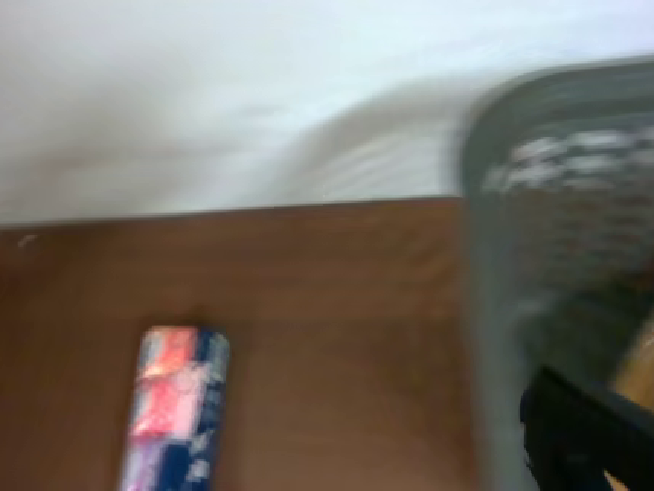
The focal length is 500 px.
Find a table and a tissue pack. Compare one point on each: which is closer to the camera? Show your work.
Table: at (366, 322), depth ~ 52.4 cm
Tissue pack: at (174, 410), depth ~ 47.4 cm
Comparison: 47.4 < 52.4
Closer to the camera: tissue pack
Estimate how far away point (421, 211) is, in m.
0.577
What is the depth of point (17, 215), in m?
0.705
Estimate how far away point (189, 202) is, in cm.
63.5
